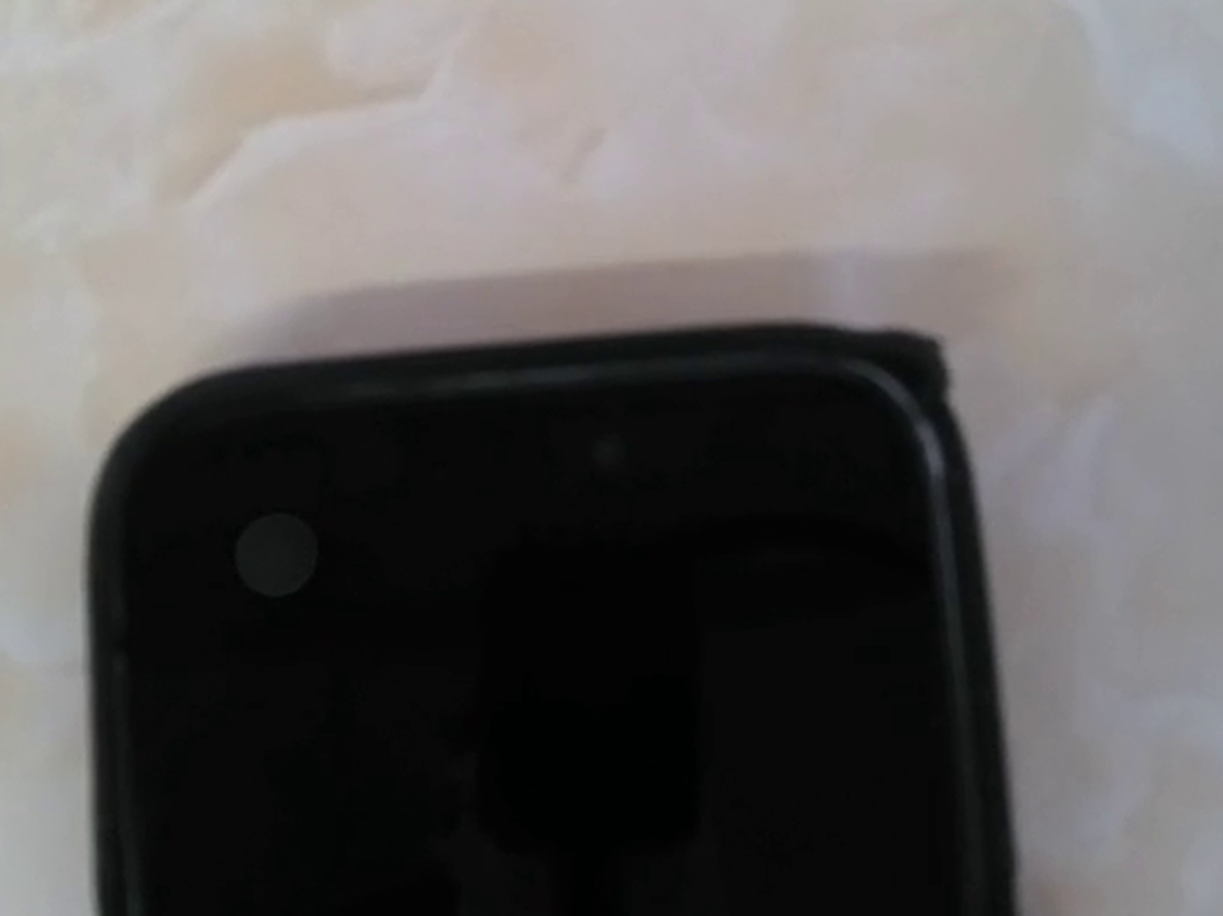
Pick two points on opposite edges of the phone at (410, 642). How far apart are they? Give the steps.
Physical size: about 7.6 cm
Edges: (93, 642), (988, 642)
Size in the image = 988 - 93 = 895 px
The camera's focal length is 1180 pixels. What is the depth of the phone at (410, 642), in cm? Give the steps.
Depth = focal length * physical size / size in the image = 1180 * 7.6 / 895 = 10.0 cm
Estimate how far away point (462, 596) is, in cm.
9.6
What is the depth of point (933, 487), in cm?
9.6
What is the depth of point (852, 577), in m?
0.095
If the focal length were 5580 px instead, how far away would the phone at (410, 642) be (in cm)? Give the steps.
Depth = focal length * physical size / size in the image = 5580 * 7.6 / 895 = 47.4 cm
